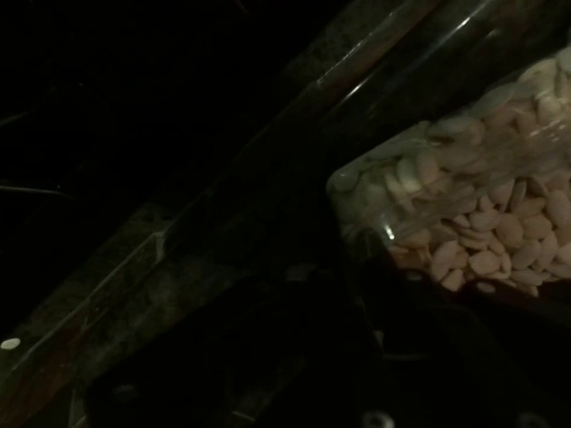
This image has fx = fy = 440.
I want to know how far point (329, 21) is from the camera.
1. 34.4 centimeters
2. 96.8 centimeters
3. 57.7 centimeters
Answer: 1.
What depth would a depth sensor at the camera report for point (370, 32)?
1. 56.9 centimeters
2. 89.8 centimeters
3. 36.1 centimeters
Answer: 3.
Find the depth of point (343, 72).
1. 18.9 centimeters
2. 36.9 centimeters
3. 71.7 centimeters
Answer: 2.
